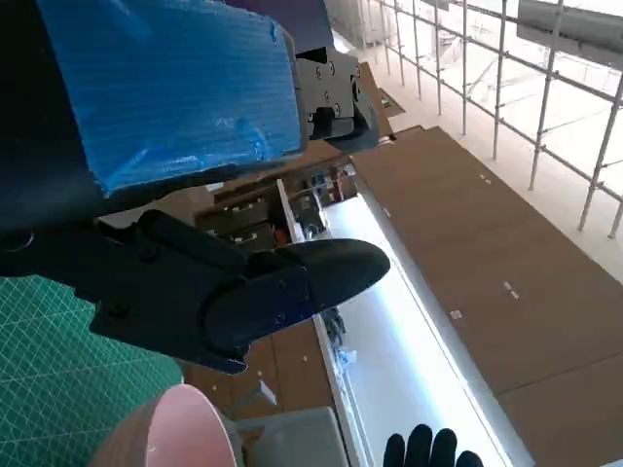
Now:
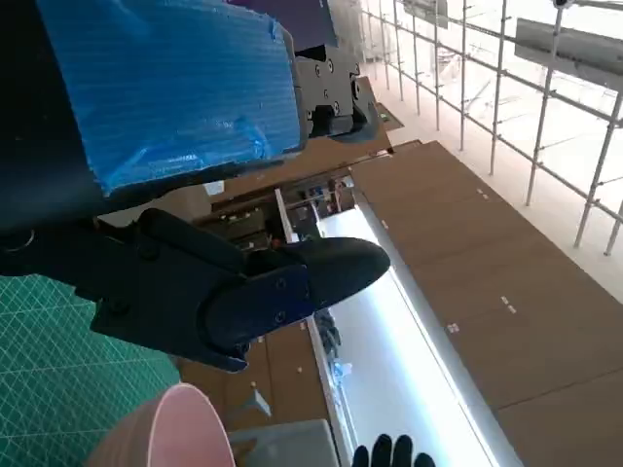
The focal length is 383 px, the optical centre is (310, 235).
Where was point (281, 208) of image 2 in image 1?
[284, 199]
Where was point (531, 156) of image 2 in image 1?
[534, 139]
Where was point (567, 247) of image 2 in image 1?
[570, 231]
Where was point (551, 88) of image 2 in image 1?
[554, 69]
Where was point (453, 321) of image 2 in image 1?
[456, 308]
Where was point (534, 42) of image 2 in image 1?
[536, 22]
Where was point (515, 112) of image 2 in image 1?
[517, 94]
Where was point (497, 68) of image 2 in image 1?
[499, 50]
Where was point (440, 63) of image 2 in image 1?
[441, 46]
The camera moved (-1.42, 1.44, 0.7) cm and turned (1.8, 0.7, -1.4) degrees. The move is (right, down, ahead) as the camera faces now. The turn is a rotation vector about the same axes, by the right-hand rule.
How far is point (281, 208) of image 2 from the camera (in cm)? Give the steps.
Same point in image 1: (284, 199)
Lens distortion: small
Corrected for the turn = (284, 199) rotated by (-1.8, -0.7, 1.4) degrees = (280, 210)
Shift in y = 210 - 208 = 2 px, too small to triangulate
Estimated depth ~ 332.7 cm
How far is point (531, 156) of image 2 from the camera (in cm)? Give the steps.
Same point in image 1: (534, 139)
Lens distortion: small
Corrected for the turn = (534, 139) rotated by (-1.8, -0.7, 1.4) degrees = (528, 158)
Shift in x = 528 - 531 = -3 px, too small to triangulate
Estimated depth ~ 313.3 cm
